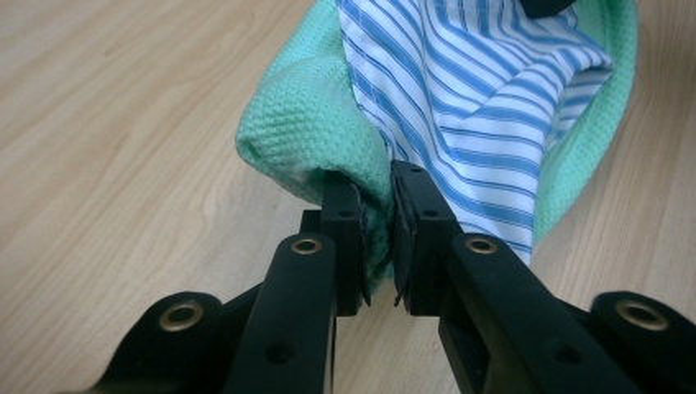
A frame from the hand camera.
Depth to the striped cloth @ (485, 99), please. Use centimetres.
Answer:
14.5
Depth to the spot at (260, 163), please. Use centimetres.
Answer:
11.1
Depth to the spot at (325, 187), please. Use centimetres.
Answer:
9.5
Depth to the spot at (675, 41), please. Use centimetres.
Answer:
22.8
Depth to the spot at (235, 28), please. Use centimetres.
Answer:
24.5
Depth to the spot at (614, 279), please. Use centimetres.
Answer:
16.3
